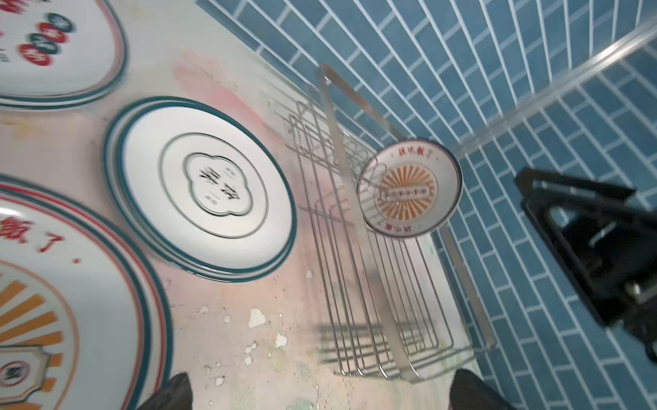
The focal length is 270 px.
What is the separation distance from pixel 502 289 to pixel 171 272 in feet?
2.619

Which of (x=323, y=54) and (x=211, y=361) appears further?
(x=323, y=54)

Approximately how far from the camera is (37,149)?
0.196m

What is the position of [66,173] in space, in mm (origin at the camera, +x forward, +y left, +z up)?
(202, 203, 22)

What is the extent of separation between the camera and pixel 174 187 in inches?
9.55

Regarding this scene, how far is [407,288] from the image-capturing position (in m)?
0.534

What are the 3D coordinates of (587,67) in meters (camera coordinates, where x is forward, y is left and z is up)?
(0.727, -0.652, 0.322)

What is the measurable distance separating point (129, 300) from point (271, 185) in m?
0.193

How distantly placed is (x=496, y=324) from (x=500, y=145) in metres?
0.488

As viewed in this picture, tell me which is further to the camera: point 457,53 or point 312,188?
point 457,53

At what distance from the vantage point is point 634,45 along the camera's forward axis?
68.5cm

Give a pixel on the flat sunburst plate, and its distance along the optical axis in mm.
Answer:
(33, 298), 150 mm

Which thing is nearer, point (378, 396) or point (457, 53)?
point (378, 396)

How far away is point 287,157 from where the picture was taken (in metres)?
0.435

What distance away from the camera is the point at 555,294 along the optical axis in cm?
64.3

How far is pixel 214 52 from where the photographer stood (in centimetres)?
41.9

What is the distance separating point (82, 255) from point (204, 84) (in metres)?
0.269

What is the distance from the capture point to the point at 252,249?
0.886 ft
